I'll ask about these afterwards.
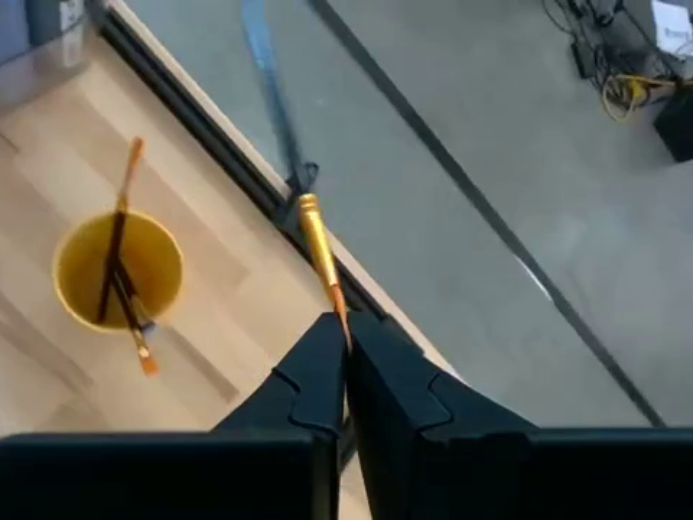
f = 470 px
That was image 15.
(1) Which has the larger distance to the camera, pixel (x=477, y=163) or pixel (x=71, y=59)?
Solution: pixel (x=477, y=163)
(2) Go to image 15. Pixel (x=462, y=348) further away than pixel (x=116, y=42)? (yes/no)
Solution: yes
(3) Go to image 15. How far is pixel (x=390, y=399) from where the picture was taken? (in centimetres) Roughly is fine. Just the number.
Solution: 7
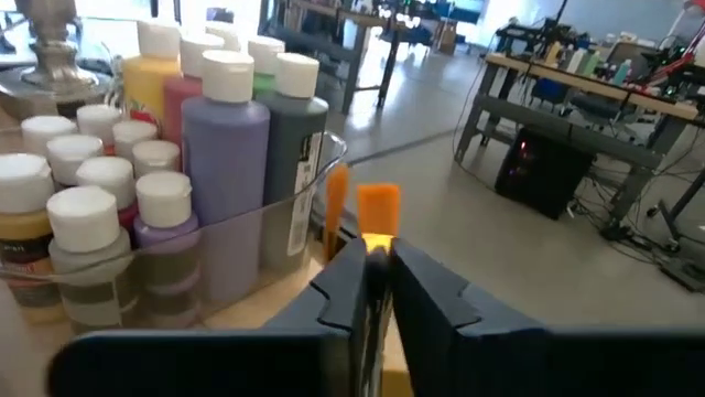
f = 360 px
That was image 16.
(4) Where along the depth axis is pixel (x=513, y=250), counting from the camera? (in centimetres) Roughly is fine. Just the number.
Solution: 197
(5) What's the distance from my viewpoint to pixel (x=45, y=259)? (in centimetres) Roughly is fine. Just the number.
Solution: 20
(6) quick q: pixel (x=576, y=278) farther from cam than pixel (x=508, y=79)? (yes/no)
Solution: no
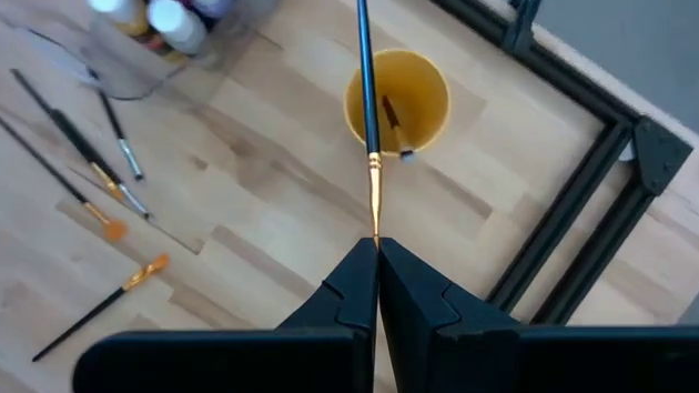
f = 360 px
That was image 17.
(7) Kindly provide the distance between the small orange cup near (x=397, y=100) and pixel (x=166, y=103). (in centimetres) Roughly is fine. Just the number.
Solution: 24
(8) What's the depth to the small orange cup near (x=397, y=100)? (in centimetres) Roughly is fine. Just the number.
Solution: 36
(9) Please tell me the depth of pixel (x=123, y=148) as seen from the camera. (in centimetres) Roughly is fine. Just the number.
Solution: 38
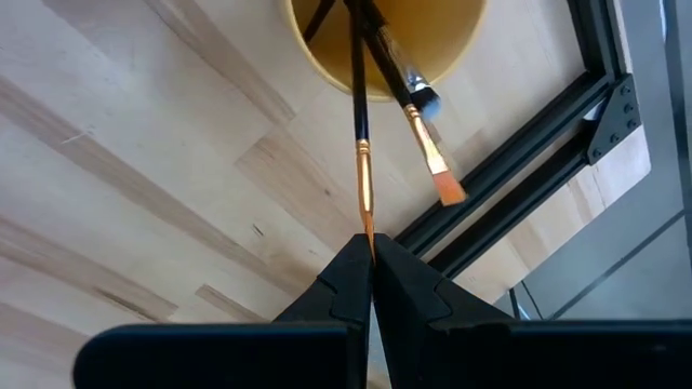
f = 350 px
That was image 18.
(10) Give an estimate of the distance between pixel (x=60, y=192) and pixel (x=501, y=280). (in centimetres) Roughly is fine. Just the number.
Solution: 42
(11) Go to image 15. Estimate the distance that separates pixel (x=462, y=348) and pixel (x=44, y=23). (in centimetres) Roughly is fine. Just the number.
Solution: 164
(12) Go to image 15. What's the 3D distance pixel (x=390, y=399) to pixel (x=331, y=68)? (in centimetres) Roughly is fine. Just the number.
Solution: 173
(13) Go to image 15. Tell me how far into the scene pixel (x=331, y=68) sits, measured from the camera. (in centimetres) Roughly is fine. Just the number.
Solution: 166
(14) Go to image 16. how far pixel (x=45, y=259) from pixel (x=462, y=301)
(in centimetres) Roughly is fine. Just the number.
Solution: 23
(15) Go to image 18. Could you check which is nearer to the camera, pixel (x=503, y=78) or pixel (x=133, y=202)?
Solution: pixel (x=133, y=202)
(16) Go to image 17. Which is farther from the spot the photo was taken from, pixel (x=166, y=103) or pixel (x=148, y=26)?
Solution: pixel (x=166, y=103)
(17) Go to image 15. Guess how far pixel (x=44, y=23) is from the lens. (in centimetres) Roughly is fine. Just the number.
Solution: 31
